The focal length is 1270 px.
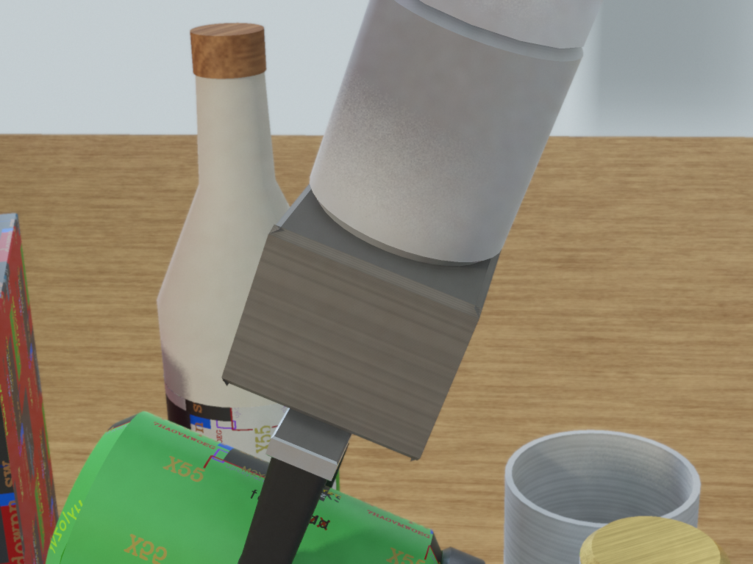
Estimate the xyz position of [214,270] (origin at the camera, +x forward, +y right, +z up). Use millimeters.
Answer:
(518, -66, 5)

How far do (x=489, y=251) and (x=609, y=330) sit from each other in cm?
294.3

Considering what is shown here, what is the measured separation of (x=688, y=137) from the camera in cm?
491.1

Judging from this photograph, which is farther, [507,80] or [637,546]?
[637,546]

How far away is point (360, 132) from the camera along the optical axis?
0.305 metres

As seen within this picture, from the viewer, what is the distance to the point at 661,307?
3337mm

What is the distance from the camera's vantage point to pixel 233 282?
51.7cm

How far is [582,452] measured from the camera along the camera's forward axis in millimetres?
606

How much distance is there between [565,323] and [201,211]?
9.151ft

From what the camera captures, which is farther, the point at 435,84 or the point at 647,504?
the point at 647,504

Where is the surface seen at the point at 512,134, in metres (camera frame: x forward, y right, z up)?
(0.300, 0.032, 0.035)

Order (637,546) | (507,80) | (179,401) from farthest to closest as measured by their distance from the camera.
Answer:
1. (179,401)
2. (637,546)
3. (507,80)

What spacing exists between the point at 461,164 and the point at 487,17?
0.035 metres

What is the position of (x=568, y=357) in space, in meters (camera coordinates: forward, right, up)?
(3.061, 0.465, -0.182)

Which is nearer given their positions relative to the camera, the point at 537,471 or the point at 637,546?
the point at 637,546

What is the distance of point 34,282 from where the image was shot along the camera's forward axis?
3.622 meters

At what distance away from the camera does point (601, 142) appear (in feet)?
15.985

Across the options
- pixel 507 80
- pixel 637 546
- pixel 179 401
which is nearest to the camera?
pixel 507 80

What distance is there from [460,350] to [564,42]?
7.7 cm

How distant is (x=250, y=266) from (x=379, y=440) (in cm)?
20.9

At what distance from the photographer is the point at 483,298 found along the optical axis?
31.1 cm

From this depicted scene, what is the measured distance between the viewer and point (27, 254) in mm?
3844

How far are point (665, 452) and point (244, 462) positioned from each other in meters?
0.269
